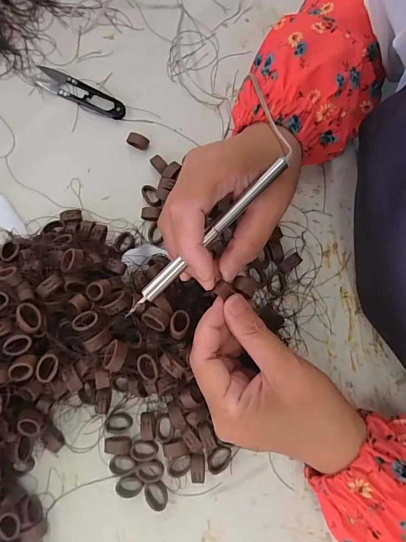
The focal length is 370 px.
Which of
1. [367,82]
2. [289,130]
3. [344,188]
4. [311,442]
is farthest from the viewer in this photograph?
[344,188]

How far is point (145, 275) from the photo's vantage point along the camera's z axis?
31.0 centimetres

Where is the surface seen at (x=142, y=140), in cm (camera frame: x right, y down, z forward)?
(-5.7, -12.8, 34.4)

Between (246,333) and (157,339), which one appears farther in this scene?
(157,339)

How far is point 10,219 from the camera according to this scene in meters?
0.338

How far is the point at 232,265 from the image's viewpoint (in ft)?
0.806

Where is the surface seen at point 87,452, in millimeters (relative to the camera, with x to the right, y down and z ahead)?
(-95, 144, 321)

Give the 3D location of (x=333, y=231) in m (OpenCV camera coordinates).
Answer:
(0.116, -0.039, 0.329)

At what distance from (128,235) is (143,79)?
159 millimetres

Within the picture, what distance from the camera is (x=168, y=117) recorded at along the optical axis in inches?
13.90

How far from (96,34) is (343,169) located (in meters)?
0.286

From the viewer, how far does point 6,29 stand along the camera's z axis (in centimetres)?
36.4

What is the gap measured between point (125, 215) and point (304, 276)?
171 mm

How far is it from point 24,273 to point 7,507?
0.174 meters

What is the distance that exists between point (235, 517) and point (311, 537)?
59mm

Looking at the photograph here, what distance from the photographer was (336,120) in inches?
10.61

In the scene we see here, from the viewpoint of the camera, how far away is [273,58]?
272mm

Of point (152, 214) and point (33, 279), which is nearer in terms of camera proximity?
point (33, 279)

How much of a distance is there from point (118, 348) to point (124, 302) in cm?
3.5

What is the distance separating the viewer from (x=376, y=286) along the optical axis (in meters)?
0.290

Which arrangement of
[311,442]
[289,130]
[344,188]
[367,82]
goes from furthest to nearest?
[344,188]
[367,82]
[289,130]
[311,442]

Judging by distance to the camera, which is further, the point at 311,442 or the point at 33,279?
the point at 33,279

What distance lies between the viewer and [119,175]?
1.154ft
